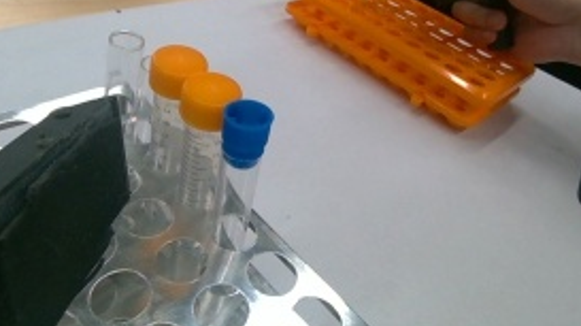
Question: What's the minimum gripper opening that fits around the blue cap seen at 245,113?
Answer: ~1.4 cm

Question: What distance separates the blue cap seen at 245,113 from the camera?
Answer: ~15.7 cm

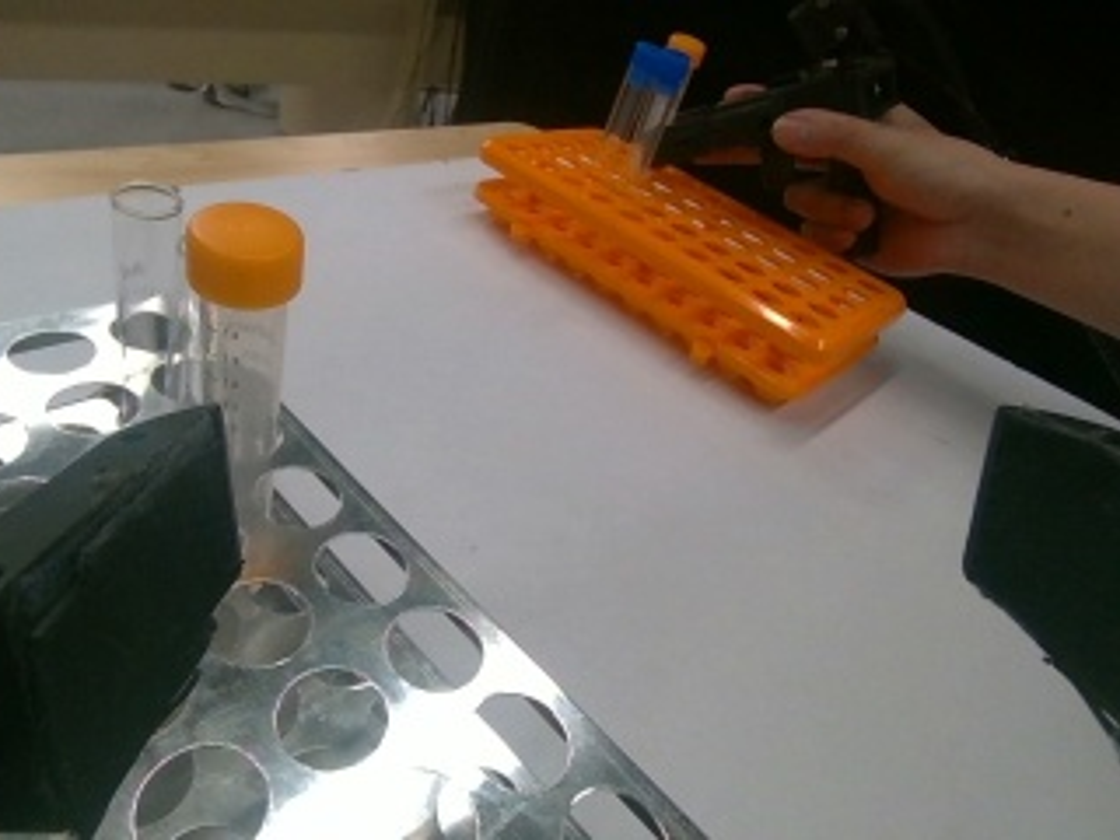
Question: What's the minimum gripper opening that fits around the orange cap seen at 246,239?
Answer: ~2.0 cm

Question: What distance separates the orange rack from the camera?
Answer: ~36.9 cm

